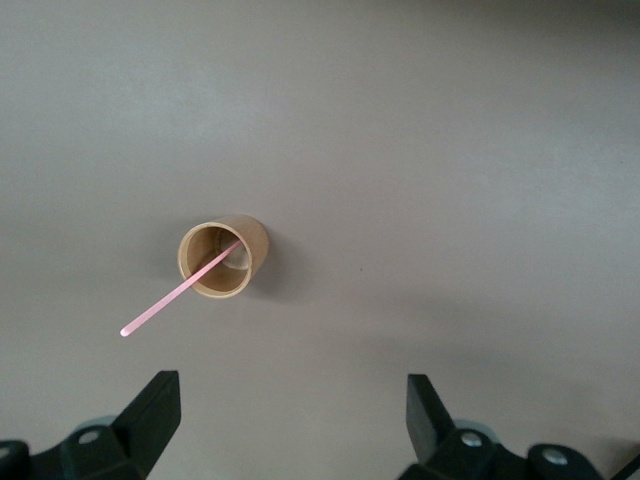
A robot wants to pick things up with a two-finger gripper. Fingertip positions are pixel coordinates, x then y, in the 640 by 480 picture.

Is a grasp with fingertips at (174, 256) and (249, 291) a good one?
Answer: Yes

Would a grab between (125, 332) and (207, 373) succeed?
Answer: No

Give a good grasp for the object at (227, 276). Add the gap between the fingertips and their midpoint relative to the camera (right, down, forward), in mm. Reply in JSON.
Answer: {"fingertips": [[176, 249], [245, 293]], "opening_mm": 90, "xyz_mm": [-124, 34, 430]}

